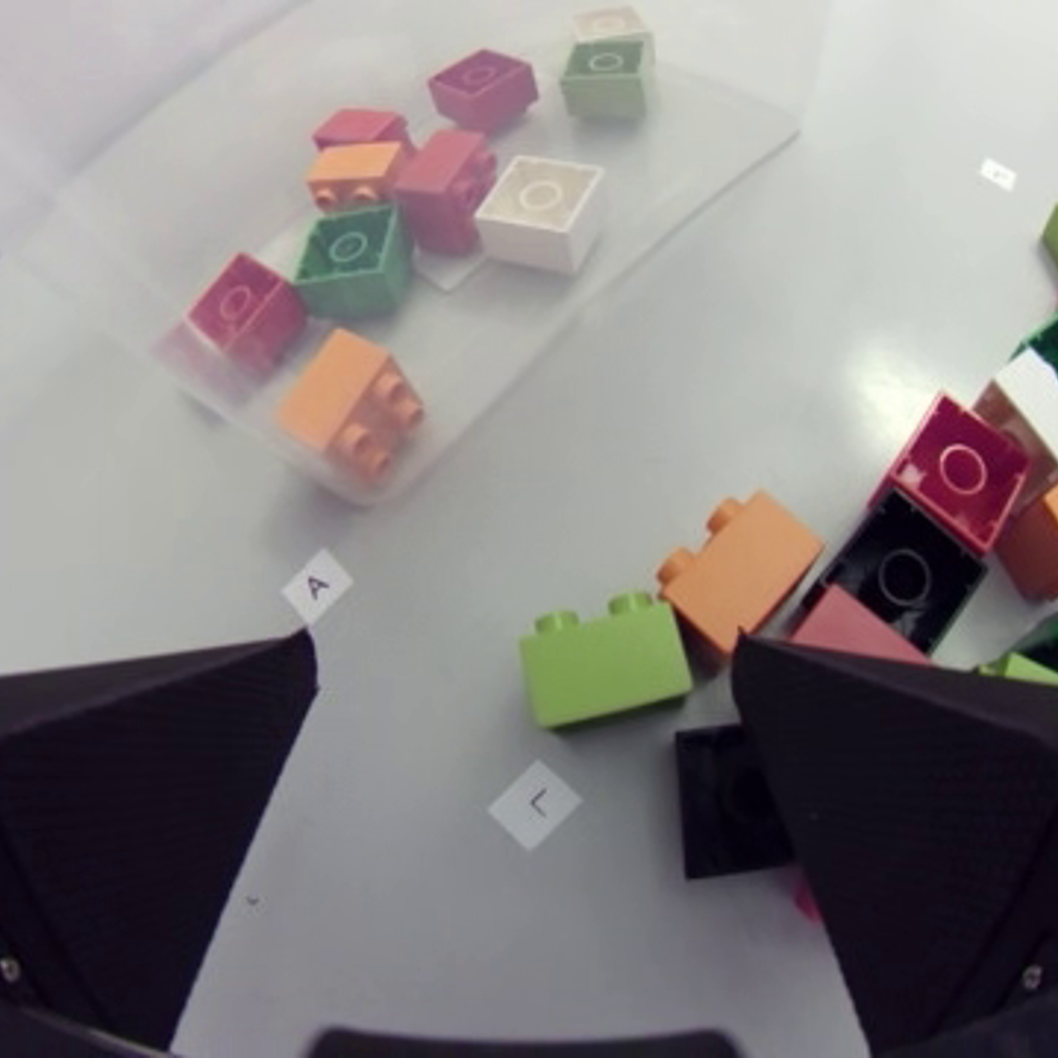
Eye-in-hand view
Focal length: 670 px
### Can you tell how far the orange brick at <742, 565> is from the camera?
The photo places the orange brick at <742, 565> at a depth of 129mm.

### Give the true size of the lime brick at <603, 662> along its longest axis.
The span of the lime brick at <603, 662> along its longest direction is 32mm.

### Next, the distance between the lime brick at <603, 662> and the orange brick at <742, 565>.
The distance from the lime brick at <603, 662> to the orange brick at <742, 565> is 34mm.

### Looking at this photo, what's the depth of the lime brick at <603, 662>?
By my estimate, the lime brick at <603, 662> is 126mm from the camera.

